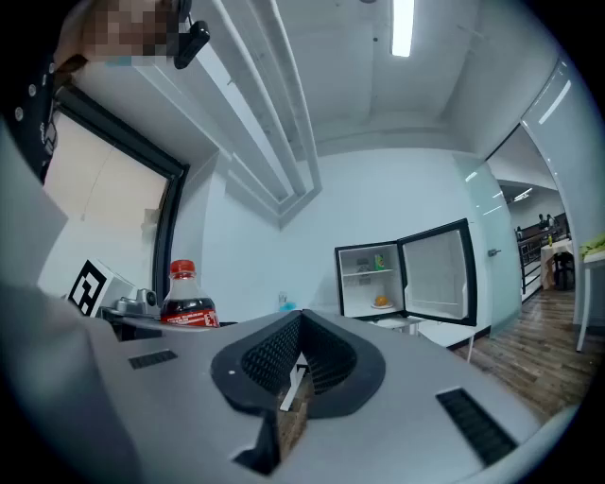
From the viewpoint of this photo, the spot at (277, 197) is 1555 millimetres away.
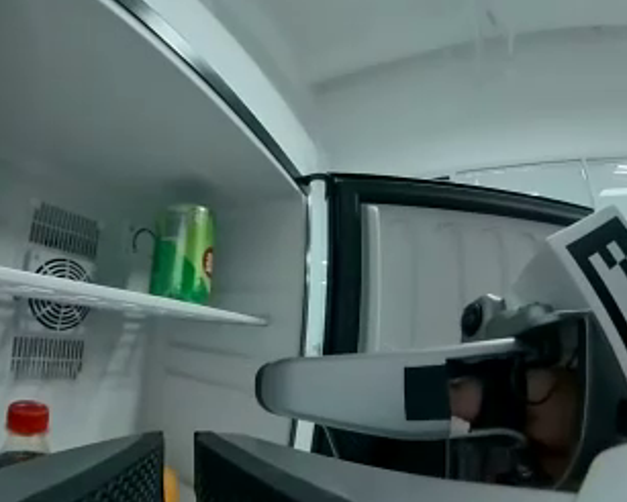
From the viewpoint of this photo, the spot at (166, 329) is 395 millimetres away.
